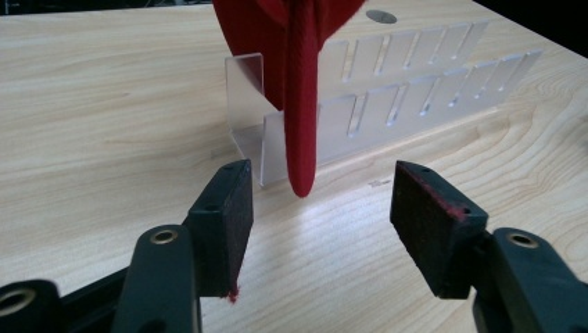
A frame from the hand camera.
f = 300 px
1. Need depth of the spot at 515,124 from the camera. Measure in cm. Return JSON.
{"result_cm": 31.8}
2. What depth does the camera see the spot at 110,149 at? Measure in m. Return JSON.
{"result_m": 0.224}
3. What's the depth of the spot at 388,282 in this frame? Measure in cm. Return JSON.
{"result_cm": 18.5}
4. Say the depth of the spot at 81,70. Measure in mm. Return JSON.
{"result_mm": 280}
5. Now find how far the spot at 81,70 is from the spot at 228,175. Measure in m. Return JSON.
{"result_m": 0.280}
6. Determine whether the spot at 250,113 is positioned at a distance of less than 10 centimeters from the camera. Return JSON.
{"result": false}
